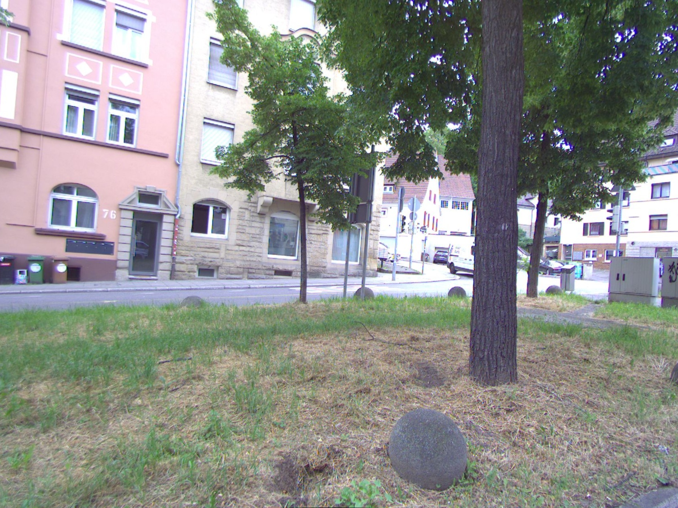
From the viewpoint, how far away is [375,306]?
8177mm

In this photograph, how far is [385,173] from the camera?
6.11 m

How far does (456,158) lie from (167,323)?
4.74 meters

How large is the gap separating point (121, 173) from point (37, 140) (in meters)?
2.75

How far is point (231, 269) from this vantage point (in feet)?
58.7

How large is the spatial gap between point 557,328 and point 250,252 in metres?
13.9

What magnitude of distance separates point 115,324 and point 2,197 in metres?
11.9

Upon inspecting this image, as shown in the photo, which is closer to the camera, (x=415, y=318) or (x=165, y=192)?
(x=415, y=318)

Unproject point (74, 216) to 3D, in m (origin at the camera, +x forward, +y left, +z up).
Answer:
(18.39, 11.76, 1.60)

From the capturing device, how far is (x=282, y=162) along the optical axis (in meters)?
8.02

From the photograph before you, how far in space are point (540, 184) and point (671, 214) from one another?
39544 millimetres

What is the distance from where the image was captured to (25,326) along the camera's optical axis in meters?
5.58

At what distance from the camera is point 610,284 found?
12.8 m

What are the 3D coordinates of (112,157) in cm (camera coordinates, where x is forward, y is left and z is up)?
(1552, 848, 347)

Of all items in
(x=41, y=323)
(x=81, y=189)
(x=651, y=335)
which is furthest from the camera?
(x=81, y=189)

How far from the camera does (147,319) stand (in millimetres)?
6003

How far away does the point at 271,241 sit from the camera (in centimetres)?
1938

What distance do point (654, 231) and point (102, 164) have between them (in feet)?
156

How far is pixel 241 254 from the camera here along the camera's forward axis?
1815 centimetres

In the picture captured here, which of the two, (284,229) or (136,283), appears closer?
(136,283)

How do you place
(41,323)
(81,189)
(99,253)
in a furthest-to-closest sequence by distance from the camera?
(81,189) → (99,253) → (41,323)

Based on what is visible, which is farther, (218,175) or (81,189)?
(81,189)

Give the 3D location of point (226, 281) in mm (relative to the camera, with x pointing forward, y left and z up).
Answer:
(15905, 4333, -1016)
